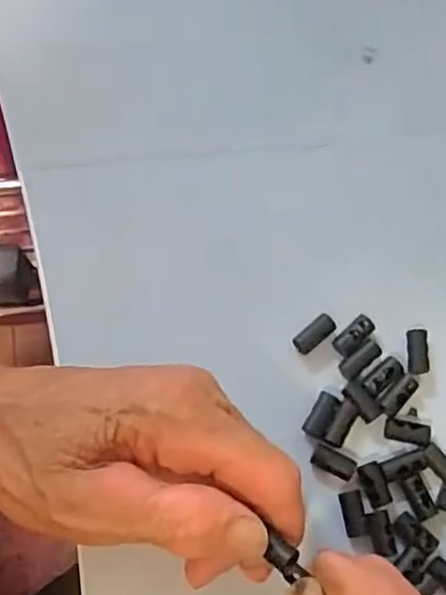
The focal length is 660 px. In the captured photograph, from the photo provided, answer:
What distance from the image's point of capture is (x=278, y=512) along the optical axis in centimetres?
20.8

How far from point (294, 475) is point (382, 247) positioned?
0.25 metres

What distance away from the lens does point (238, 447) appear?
0.665ft

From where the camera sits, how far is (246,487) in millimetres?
204

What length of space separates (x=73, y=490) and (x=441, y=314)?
1.000 feet

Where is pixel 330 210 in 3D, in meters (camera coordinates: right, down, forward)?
(0.068, -0.053, 0.416)

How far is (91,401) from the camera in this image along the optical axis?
8.12 inches

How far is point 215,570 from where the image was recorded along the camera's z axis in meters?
0.22

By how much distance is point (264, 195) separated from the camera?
0.42 metres

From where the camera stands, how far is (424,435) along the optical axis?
0.26 meters

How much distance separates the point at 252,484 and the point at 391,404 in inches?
3.26

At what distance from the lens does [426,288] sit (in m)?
0.43

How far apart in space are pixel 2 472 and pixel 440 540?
0.16 m

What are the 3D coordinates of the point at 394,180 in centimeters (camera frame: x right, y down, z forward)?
(10.5, -7.0, 40.0)

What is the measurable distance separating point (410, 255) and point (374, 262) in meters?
0.02

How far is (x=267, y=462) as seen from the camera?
20.4 cm

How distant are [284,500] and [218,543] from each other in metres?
0.03

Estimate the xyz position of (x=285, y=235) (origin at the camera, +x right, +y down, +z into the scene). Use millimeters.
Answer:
(41, -38, 430)
